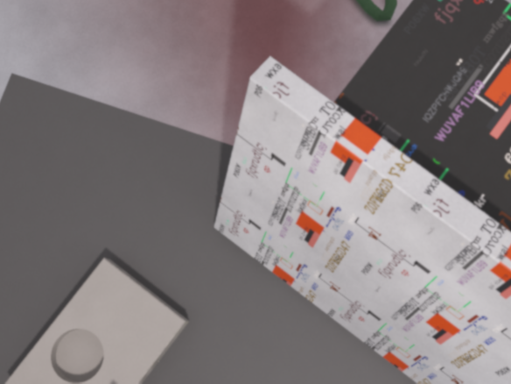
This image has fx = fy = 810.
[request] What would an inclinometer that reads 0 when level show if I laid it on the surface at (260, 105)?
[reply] approximately 71°
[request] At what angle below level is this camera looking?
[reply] approximately 80°
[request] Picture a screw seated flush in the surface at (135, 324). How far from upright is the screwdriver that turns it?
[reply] approximately 0°
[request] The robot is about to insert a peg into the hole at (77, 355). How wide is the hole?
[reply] approximately 2.5 centimeters
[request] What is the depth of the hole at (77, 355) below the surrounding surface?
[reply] approximately 0.8 centimeters
